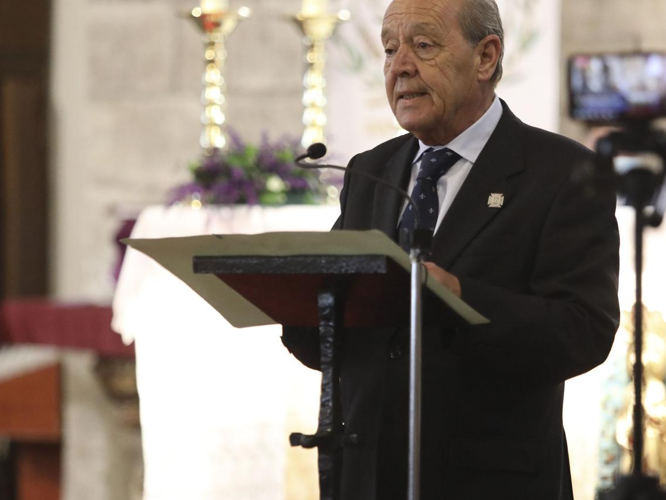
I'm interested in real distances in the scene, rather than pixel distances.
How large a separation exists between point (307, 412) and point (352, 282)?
12.0 ft

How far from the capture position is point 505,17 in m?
10.3

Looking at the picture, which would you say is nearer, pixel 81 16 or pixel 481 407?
pixel 481 407

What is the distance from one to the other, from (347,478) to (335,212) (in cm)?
315

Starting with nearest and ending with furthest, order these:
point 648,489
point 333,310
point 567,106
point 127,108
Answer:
point 648,489 < point 333,310 < point 567,106 < point 127,108

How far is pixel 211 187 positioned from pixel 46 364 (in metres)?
3.39

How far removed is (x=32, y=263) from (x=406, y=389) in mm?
8381

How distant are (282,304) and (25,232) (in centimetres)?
828

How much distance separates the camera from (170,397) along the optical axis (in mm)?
8150

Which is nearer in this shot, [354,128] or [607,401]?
[607,401]

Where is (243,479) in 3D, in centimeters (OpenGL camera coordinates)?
(-22, -57, -820)

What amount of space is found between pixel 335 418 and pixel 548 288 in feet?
1.31

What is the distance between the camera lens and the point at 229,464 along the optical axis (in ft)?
26.8

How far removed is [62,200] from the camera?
12574 millimetres

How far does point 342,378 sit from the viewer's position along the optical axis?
5.05 meters

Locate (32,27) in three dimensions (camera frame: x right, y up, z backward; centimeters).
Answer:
(-119, 88, -1309)

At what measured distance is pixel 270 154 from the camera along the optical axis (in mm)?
8304

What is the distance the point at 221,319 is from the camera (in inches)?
321

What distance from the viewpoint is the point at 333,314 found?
4606mm

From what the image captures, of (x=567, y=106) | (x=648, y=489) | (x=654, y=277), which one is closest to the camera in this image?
(x=648, y=489)

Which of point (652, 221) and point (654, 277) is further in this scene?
point (654, 277)

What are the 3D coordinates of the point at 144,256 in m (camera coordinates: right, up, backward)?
(-0.46, -0.02, -8.15)

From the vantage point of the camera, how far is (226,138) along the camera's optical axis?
32.3 feet
